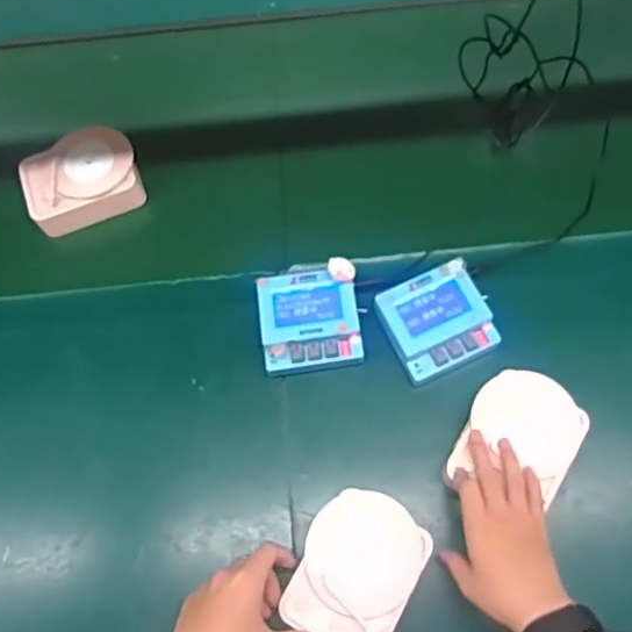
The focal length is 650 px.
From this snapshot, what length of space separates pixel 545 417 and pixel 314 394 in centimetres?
23.4

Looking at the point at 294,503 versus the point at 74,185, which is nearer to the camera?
the point at 294,503

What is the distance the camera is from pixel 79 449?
75.2 cm

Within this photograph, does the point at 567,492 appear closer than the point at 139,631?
Yes

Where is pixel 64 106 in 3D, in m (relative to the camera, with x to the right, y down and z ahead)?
(-0.346, -0.290, 0.901)

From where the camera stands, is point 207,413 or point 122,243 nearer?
point 207,413

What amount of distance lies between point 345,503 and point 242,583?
0.113m

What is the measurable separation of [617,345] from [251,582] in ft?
1.431

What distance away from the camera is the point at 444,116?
808mm

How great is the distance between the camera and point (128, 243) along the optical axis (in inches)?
32.69

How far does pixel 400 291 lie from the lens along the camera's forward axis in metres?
0.678

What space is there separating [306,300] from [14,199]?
404mm

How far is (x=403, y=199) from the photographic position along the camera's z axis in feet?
2.679

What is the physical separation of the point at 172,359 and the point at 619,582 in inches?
20.14

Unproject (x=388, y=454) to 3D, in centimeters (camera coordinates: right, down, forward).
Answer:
(7.6, 14.4, 67.8)

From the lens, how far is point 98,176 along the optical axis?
0.779m

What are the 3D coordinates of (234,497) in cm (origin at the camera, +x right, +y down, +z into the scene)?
(-8.5, 19.1, 70.0)

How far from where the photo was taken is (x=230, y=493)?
0.703 m

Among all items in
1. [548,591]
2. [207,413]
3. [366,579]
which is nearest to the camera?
[548,591]

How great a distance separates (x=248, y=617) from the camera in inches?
20.87

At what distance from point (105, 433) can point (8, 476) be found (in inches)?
4.56

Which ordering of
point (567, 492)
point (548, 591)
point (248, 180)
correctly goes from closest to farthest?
1. point (548, 591)
2. point (567, 492)
3. point (248, 180)

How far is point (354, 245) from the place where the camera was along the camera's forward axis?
0.813 m
